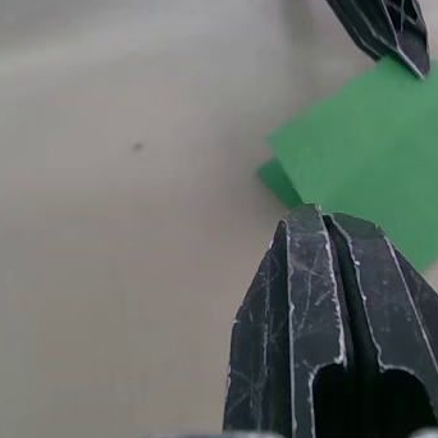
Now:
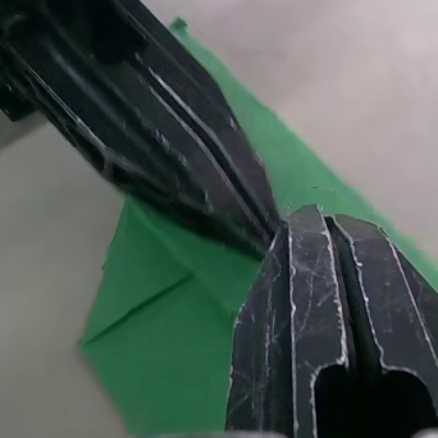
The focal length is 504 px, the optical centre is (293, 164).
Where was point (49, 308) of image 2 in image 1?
[194, 166]
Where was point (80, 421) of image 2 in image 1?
[194, 226]
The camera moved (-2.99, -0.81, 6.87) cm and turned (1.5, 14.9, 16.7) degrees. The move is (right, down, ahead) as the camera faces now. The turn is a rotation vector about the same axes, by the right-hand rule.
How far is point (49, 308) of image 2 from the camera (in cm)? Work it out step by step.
Same point in image 1: (194, 166)
Lens distortion: small
Corrected for the turn = (194, 166) rotated by (-1.5, -14.9, -16.7) degrees = (56, 231)
Disparity in y = 231 - 308 = -77 px
Pixels from centre = 231 - 164 = 67 px
Depth = (focal length × move down - pixels from centre × move ahead) / disparity = (504 × (-0.81) - 67 × 6.87) / (-77) = (-408.24 - 460.29) / (-77) = -868.53 / (-77) = 11.3 cm
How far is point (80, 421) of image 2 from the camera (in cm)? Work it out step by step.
Same point in image 1: (194, 226)
Lens distortion: too large to triangulate
Estimated depth ≈ 9.9 cm
